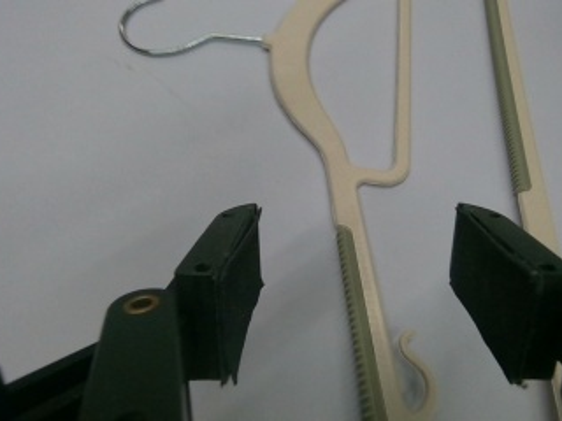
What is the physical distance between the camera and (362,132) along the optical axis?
0.559 ft

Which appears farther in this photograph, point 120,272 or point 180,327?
point 120,272

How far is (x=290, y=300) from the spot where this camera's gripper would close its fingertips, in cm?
3.9

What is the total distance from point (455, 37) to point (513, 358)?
0.184 metres

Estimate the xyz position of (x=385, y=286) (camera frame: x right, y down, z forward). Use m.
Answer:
(0.038, 0.028, 0.137)

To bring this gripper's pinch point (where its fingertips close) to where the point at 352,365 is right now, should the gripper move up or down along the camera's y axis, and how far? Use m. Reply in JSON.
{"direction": "down", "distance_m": 0.044}

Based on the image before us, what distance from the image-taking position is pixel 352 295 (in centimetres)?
13.3

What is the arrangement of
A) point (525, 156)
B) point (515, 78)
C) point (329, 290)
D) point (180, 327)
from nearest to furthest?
1. point (180, 327)
2. point (329, 290)
3. point (525, 156)
4. point (515, 78)

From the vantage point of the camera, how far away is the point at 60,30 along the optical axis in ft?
0.688

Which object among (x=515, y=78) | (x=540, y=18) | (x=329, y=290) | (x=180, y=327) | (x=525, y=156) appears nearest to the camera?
(x=180, y=327)

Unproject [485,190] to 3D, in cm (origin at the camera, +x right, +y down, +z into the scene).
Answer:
(8.7, -0.9, 15.3)

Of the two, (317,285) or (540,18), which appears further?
(540,18)

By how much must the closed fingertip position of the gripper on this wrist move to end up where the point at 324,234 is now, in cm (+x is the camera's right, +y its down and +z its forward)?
(-0.4, 0.2, 3.6)

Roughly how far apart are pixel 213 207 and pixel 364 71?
103 millimetres

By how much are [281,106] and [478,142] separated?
0.302ft

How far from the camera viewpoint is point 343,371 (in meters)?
0.124

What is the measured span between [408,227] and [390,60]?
0.095 metres

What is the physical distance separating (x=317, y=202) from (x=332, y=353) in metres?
0.058

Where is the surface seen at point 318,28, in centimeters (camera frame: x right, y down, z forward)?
(2.1, -9.8, 20.4)

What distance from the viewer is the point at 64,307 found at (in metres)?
0.140

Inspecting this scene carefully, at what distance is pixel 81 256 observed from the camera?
0.487ft

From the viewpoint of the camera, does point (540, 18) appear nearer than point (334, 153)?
No

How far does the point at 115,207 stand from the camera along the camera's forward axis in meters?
0.158

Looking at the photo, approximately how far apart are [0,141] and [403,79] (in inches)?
7.27

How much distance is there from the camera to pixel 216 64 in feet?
0.637

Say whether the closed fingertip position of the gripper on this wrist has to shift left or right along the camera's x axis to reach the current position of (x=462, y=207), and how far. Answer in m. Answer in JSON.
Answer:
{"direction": "right", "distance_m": 0.024}

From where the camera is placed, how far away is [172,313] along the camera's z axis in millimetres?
66
